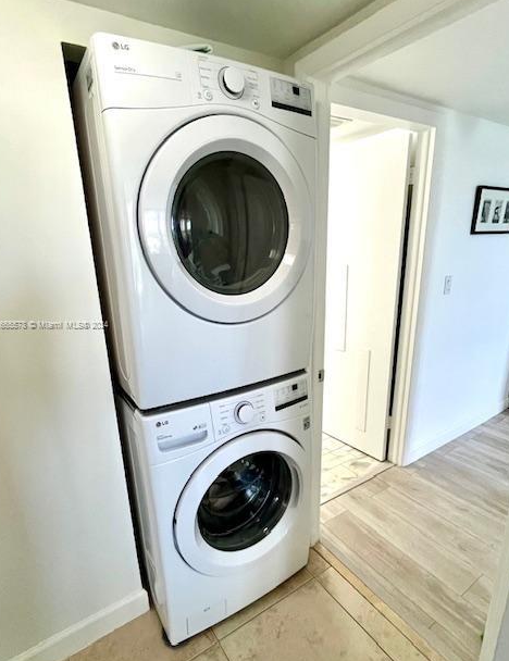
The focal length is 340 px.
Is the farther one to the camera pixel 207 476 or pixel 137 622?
pixel 137 622

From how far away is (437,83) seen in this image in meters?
1.48

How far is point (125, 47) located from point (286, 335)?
0.87 metres

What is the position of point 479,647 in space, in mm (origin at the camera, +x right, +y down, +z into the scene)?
(803, 1133, 1247)

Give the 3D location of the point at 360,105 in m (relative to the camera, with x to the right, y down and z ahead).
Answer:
(0.45, -0.96, 1.45)

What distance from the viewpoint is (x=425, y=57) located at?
1261 mm

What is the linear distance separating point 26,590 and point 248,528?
30.0 inches

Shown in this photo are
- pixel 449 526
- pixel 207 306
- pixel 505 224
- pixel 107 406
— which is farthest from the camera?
pixel 505 224

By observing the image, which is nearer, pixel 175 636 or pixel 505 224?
pixel 175 636

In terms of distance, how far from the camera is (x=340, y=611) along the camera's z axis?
1353 millimetres

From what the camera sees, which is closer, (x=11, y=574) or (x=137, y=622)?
(x=11, y=574)

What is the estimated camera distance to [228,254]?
1.05m

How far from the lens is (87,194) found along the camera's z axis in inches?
41.8

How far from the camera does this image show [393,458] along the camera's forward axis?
2.27 meters

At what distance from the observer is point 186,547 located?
3.58 feet

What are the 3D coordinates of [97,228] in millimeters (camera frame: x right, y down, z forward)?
(-488, -316, 1049)

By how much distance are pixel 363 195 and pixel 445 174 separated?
432 mm

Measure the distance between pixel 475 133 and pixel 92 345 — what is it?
7.65 ft

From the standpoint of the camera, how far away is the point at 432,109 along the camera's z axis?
1.72 metres

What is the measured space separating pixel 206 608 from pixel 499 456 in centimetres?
217

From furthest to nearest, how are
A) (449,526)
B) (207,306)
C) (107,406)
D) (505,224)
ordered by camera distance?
(505,224) → (449,526) → (107,406) → (207,306)

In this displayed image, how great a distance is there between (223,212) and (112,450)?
0.89 meters

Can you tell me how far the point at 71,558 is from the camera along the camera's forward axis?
3.92ft
